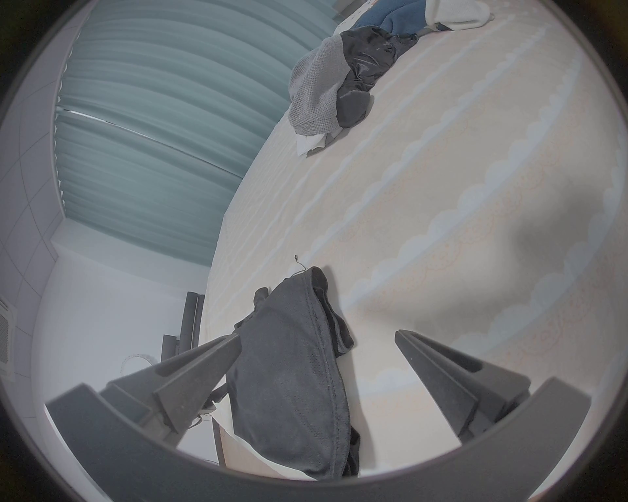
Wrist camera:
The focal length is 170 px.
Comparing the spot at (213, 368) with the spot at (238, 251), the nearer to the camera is the spot at (213, 368).
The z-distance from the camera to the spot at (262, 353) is 19.5 cm.
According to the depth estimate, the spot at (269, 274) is 29.2 cm from the camera.
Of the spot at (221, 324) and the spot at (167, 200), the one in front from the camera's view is the spot at (221, 324).
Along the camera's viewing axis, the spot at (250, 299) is 33.3 cm out.
